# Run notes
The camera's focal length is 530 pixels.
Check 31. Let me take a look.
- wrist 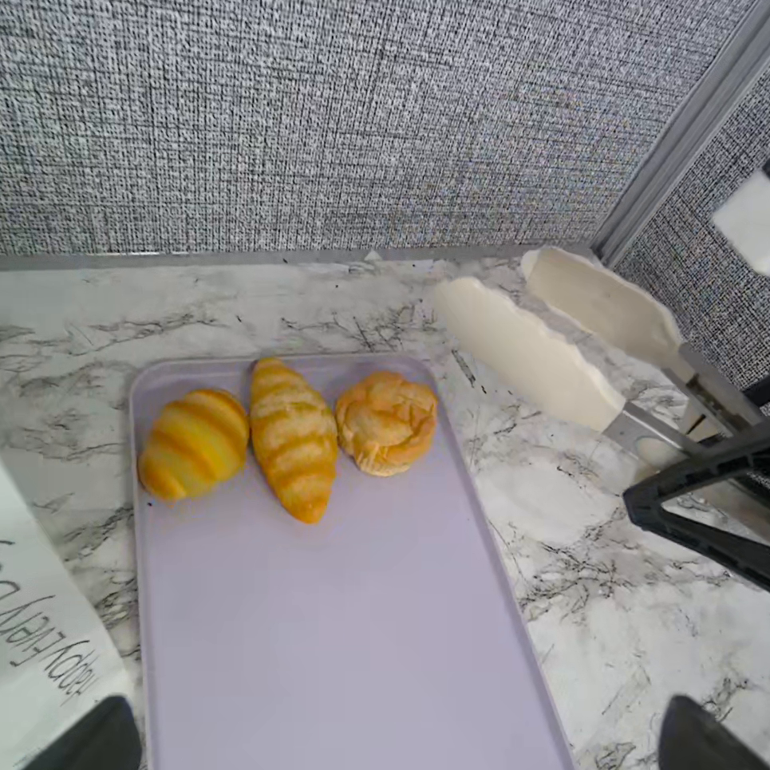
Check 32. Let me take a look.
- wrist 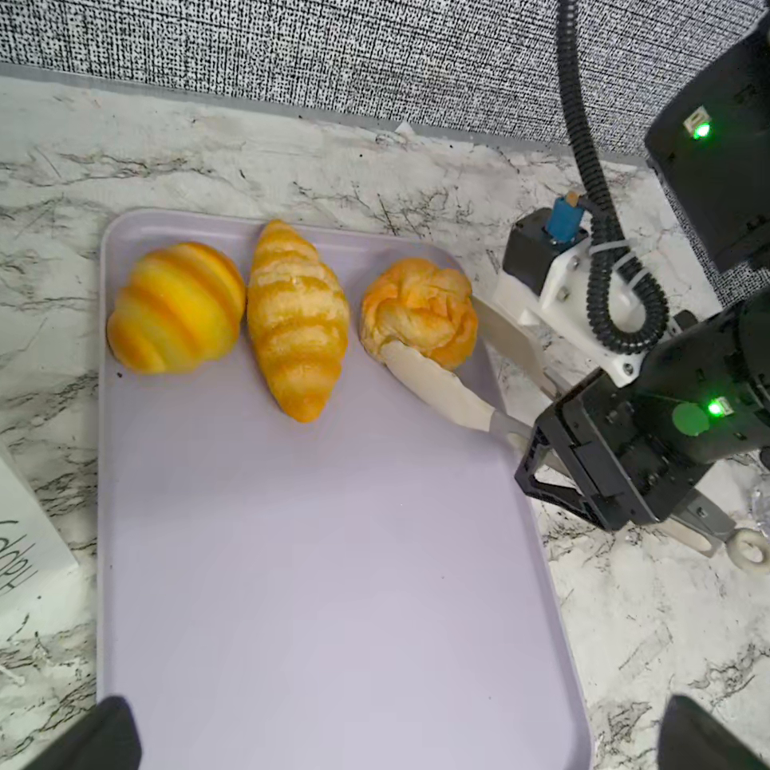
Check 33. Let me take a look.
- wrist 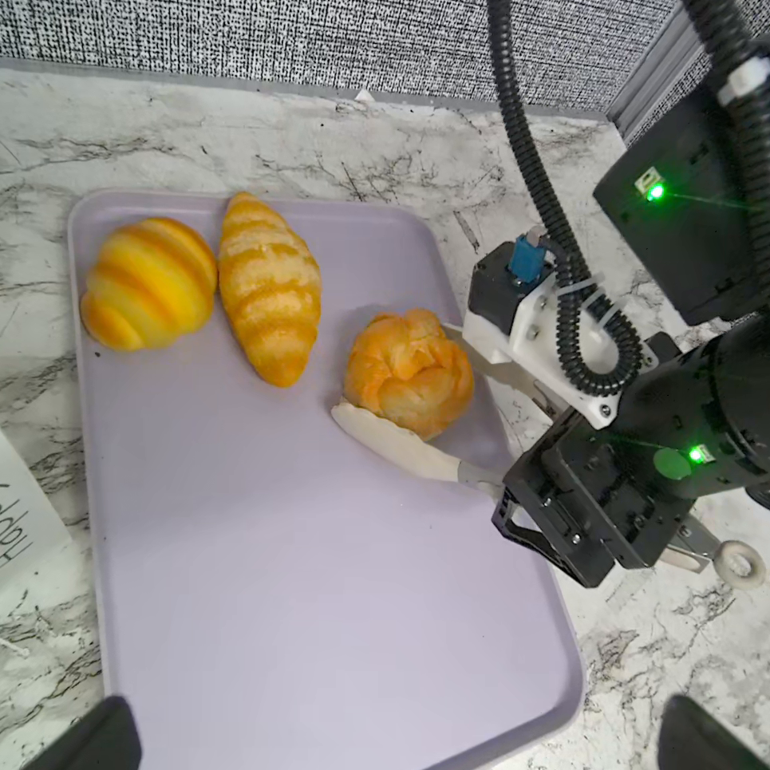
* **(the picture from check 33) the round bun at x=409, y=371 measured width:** 85 millimeters.
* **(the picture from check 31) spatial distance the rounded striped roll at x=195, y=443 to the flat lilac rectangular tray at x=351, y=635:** 167 millimeters.
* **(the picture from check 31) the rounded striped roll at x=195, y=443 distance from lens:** 373 millimeters.
